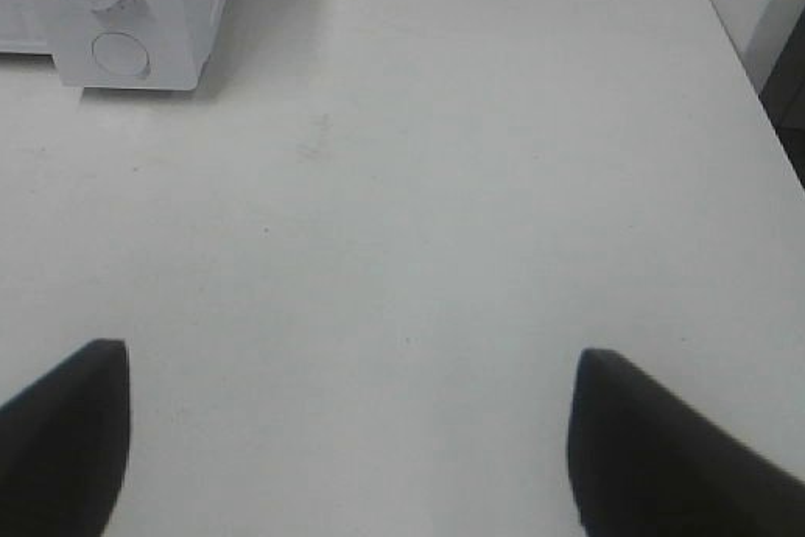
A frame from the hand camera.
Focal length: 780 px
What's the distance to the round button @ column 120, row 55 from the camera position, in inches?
20.0 in.
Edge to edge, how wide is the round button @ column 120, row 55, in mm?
36 mm.
